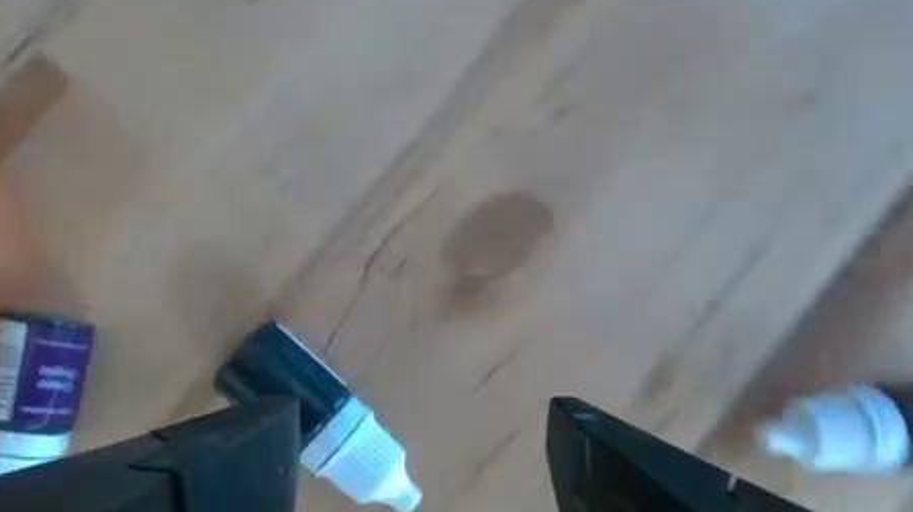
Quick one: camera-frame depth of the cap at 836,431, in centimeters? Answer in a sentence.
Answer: The estimated depth of the cap at 836,431 from the camera is 13.4 centimeters.
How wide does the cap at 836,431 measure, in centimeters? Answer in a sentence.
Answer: To fit around the cap at 836,431, the fingers should spread 1.6 centimeters.
